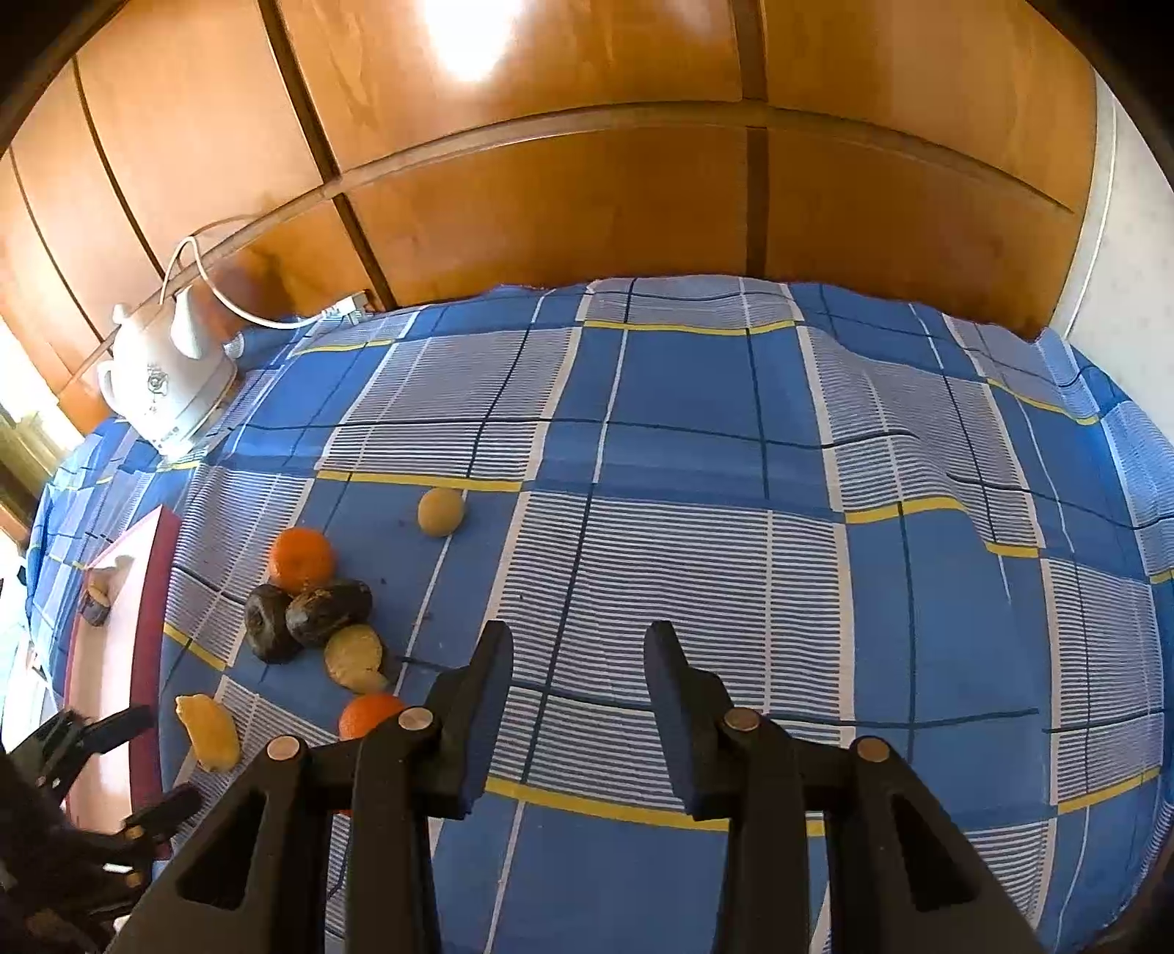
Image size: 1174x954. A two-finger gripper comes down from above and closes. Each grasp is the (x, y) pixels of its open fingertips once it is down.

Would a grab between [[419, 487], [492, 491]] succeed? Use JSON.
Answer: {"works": false, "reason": "slips"}

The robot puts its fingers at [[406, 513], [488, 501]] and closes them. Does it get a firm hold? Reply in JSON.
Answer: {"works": true}

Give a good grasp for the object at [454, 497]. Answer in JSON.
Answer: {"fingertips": [[409, 542], [478, 490]]}

